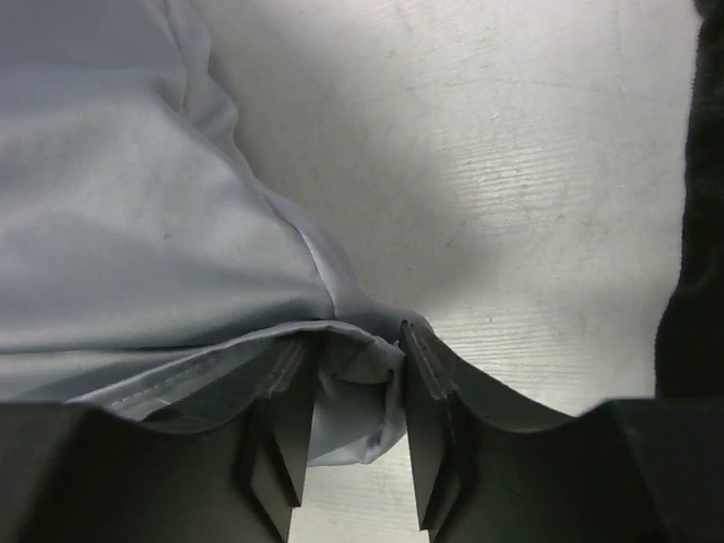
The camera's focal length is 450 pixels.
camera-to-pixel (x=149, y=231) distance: 188 mm
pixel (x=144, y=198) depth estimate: 191 mm
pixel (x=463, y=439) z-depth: 68 mm
